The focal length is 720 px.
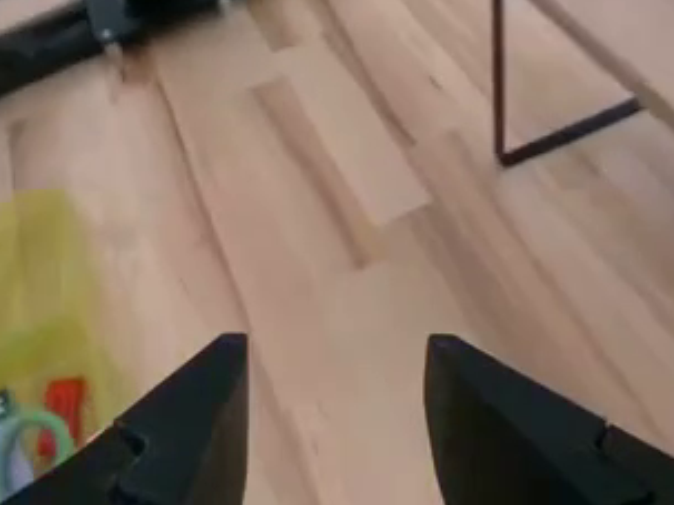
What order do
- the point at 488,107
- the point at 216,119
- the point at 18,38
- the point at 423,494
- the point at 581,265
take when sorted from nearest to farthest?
the point at 423,494, the point at 581,265, the point at 488,107, the point at 216,119, the point at 18,38

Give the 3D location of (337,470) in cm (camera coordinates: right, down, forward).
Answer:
(-0.1, 11.0, 37.0)

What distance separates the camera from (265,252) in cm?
46.3

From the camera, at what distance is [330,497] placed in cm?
36.3

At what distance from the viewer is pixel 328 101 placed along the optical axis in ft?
1.759

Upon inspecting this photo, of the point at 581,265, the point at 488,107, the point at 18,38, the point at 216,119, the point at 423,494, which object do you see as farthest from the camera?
the point at 18,38

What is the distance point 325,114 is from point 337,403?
22.7 cm

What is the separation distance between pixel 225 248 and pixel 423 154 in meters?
0.145

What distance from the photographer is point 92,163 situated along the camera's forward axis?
548 mm

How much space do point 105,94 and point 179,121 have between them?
0.287 feet

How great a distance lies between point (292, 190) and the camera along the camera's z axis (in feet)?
1.610

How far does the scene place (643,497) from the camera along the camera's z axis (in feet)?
0.210

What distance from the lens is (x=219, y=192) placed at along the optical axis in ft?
1.649

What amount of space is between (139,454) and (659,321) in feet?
1.211

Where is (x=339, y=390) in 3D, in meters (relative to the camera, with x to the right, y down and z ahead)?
(0.000, 0.075, 0.396)

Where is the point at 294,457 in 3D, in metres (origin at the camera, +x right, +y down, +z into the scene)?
(-0.023, 0.106, 0.378)

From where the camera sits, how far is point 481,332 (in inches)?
15.82

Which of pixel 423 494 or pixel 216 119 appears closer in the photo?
pixel 423 494

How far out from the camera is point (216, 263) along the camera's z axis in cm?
46.4

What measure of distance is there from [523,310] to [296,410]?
5.30 inches

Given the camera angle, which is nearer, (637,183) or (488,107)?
(637,183)

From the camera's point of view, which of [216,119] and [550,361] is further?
[216,119]

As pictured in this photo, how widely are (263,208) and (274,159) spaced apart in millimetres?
45
